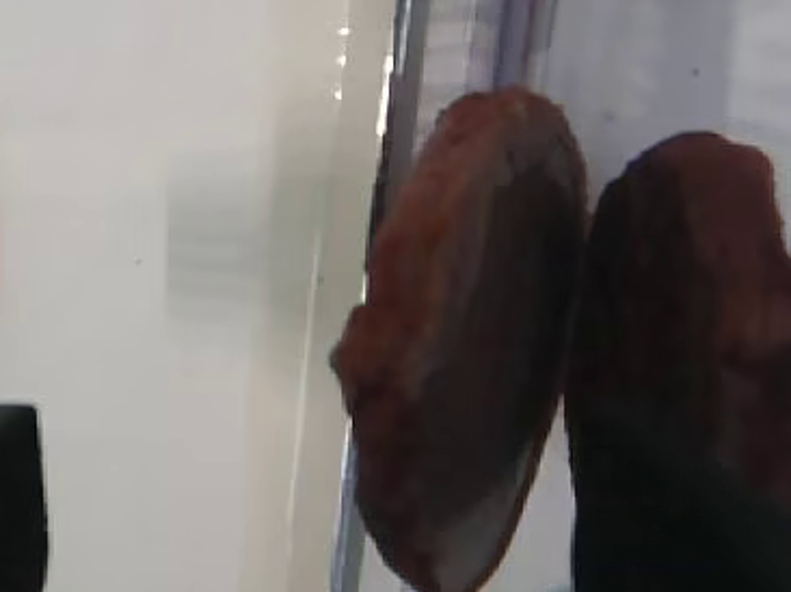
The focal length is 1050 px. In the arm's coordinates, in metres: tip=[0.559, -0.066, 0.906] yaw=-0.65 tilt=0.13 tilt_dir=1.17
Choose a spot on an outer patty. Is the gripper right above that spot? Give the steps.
Outer patty: pixel (707, 314)
Spot straight below the gripper: (323, 241)
Gap right in the image ~ 0.057 m
Gap up in the image ~ 0.008 m, after correcting for the viewing angle (in raw pixels, the point is below the landing spot)
Image right, in the arm's axes = (cos(yaw), sin(yaw)) = (cos(-0.65), sin(-0.65)) = (0.796, -0.605)
Image up, in the arm's axes = (-sin(yaw), cos(yaw)) = (0.605, 0.796)
Move = gap right * image right + gap up * image up = 0.057 * (0.796, -0.605) + 0.008 * (0.605, 0.796) = (0.050, -0.028) m
Target = tip + move = (0.559, -0.066) + (0.050, -0.028) = (0.609, -0.094) m
Length of the move = sqrt(0.050**2 + (-0.028)**2) = 0.057 m
Lined up (within 0.02 m)? 0.057 >= 0.02, so no
